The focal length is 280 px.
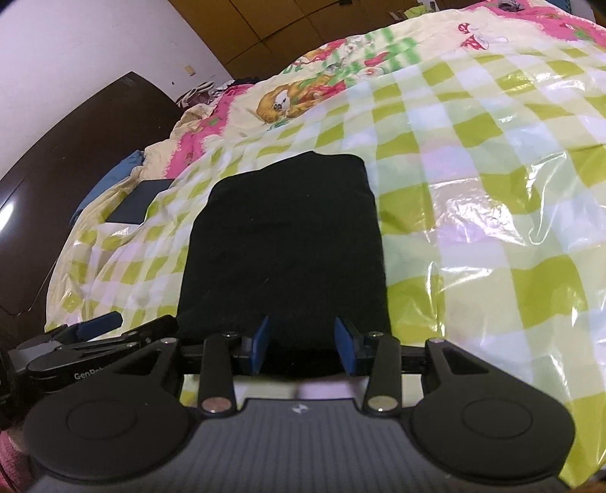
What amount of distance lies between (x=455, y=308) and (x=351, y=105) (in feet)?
1.456

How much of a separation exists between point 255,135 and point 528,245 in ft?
2.171

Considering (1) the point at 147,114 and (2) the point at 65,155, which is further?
(1) the point at 147,114

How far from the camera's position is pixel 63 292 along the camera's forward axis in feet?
1.968

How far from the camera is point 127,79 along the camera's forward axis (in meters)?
1.127

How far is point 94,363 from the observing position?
0.414 ft

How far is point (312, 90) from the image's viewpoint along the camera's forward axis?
24.59 inches

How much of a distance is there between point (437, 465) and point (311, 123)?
0.584m

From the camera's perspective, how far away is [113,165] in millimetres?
984

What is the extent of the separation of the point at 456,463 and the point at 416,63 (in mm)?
633

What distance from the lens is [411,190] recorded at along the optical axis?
0.854 feet

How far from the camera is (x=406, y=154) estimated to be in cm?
29.5

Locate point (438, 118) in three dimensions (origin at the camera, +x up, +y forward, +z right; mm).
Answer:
(181, 309, 187)

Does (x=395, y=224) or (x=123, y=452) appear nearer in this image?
(x=123, y=452)

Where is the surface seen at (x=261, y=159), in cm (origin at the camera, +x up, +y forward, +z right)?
(16.6, 46.8, -6.3)

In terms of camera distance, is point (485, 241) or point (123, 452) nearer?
point (123, 452)

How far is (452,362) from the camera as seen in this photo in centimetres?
7.4
